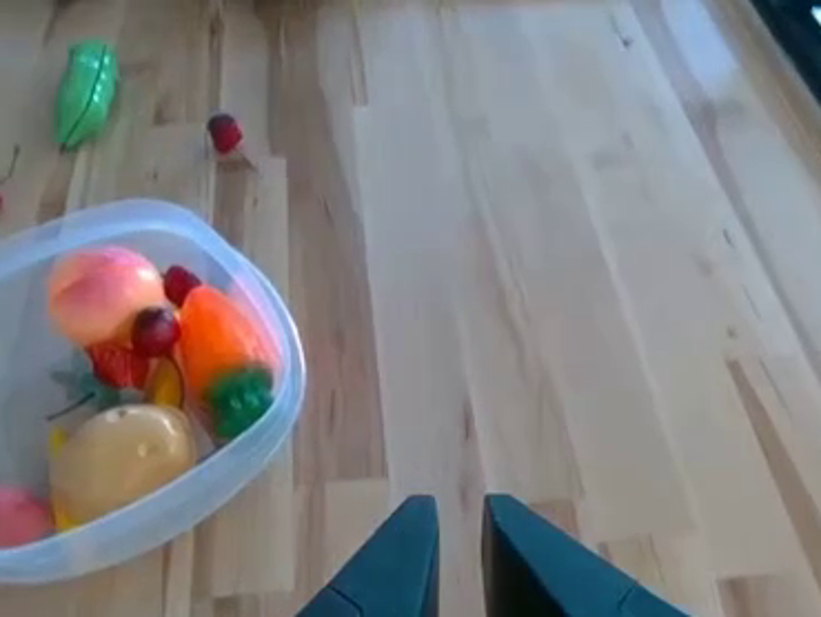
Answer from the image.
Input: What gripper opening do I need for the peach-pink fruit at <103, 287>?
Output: 5.2 cm.
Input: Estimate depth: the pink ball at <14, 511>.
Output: 29.0 cm.
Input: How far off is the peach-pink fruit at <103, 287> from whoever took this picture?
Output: 33.3 cm.
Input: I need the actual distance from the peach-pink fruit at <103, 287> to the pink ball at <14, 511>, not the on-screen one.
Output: 10.8 cm.
